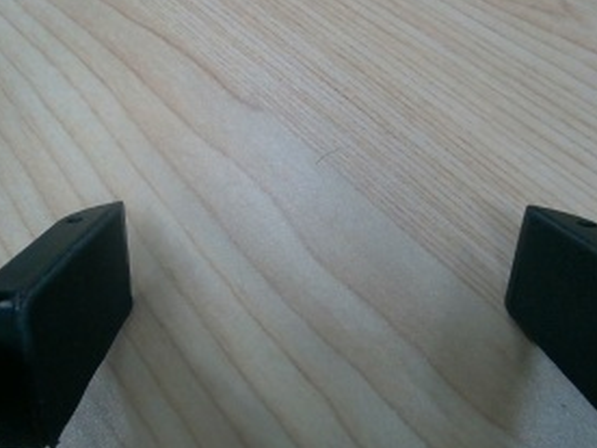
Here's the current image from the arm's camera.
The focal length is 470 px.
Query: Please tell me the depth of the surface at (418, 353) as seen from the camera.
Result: 0.099m
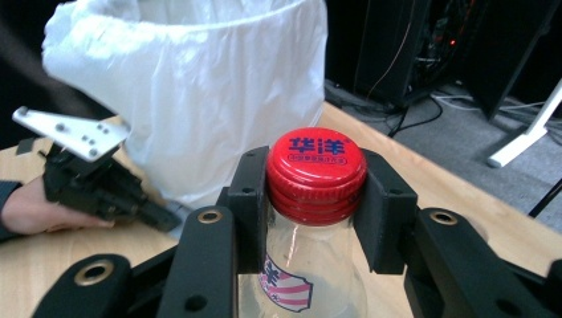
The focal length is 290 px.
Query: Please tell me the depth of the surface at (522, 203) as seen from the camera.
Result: 1.177m
